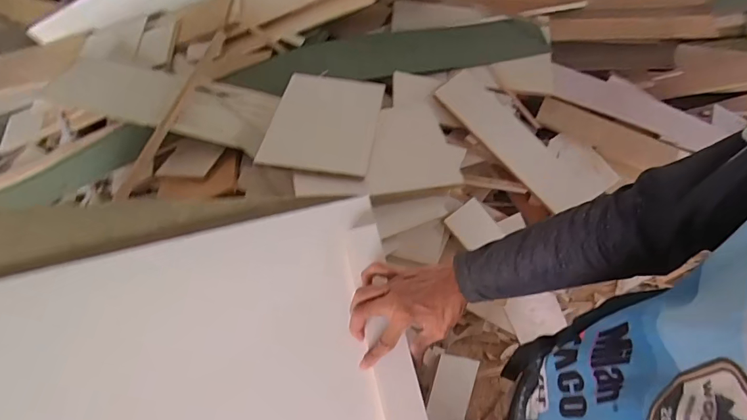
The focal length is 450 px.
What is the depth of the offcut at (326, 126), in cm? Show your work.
Endpoints: (271, 118), (375, 133)
Physical size ≈ 34.9 cm
Size in pixels = √((375 - 271)² + (133 - 118)²) = 105 px
Distance = focal length · physical size / size in pixels = 450 · 34.9 / 105 = 149.6 cm
